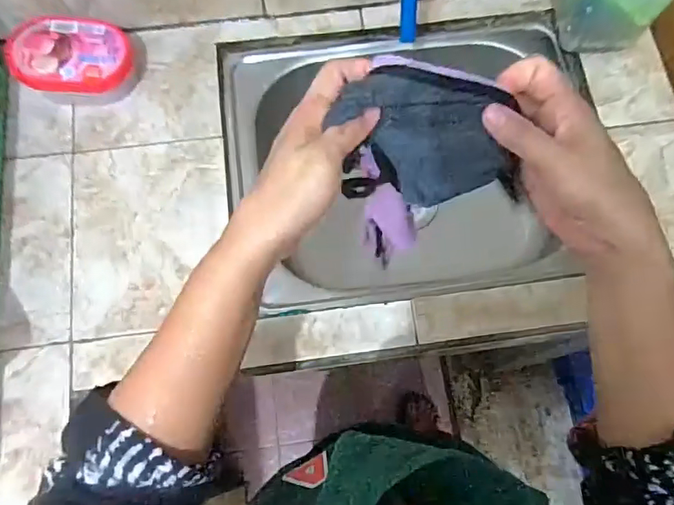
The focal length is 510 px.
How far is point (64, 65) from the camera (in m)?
0.638
